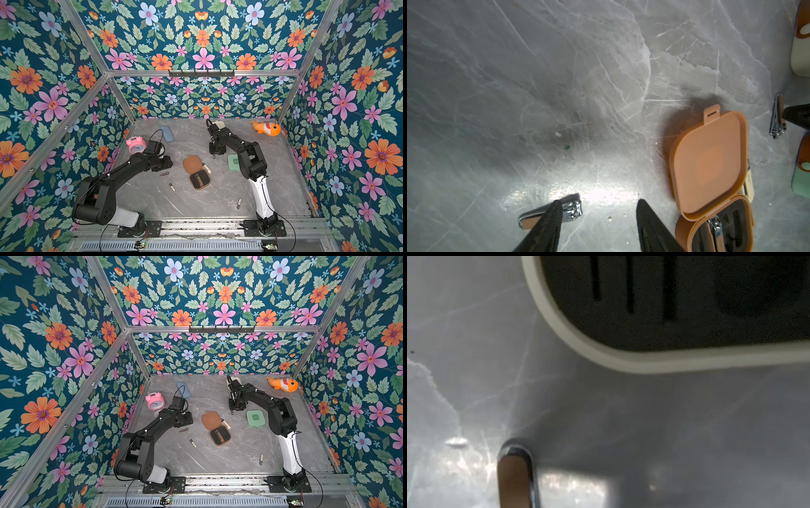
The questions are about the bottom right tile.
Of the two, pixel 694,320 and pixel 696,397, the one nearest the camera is pixel 694,320.
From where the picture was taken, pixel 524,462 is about 3.7 in away.
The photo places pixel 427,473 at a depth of 3.7 in.
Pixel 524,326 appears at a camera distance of 3.3 in.
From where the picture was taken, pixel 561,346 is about 3.4 in away.
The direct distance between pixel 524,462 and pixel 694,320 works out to 2.4 in.
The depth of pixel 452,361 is 3.3 in.
